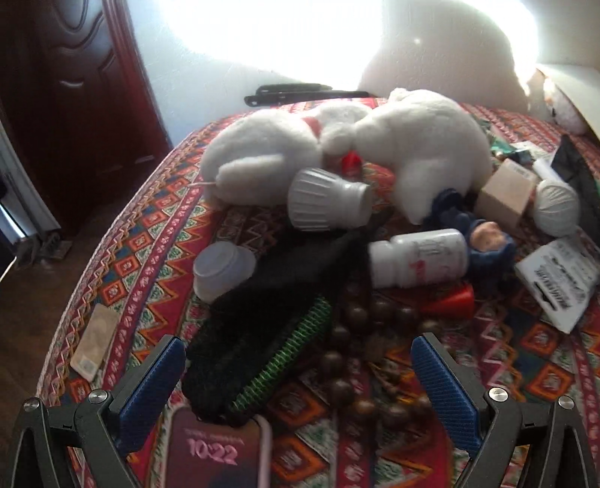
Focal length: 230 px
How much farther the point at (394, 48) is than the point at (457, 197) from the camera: 0.26 metres.
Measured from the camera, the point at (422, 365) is 0.09 metres away.
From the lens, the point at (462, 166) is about 0.18 metres away.
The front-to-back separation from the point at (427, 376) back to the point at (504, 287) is 0.06 metres.
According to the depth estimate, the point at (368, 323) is 0.15 metres from the camera.
